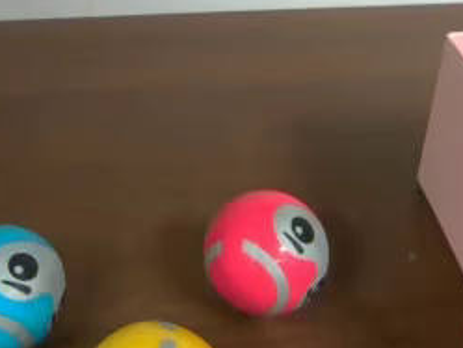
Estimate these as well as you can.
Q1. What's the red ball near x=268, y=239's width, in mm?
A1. 56mm

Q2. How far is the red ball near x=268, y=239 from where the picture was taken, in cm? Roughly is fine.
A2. Maybe 27cm.

